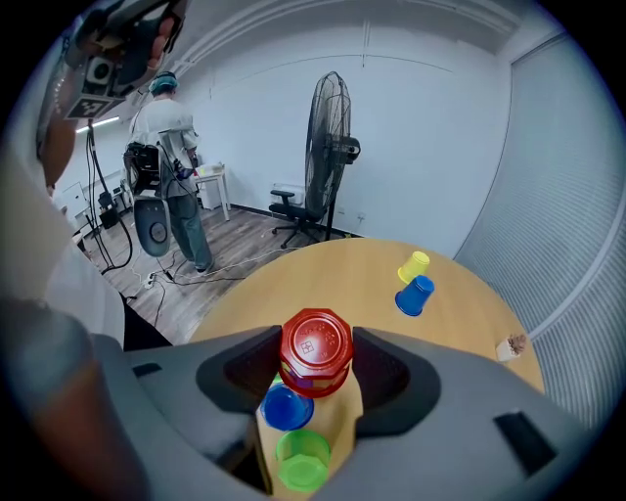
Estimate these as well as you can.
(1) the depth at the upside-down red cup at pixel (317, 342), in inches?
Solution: ~3.2 inches
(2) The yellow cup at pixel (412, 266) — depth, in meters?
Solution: ~0.347 meters
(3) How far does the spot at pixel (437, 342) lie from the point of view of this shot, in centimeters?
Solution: ~23.1 centimeters
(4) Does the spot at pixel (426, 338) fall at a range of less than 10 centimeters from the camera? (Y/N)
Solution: N
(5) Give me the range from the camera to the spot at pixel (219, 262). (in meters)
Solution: ~1.441 meters
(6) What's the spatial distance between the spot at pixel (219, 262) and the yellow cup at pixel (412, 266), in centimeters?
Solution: ~169.9 centimeters
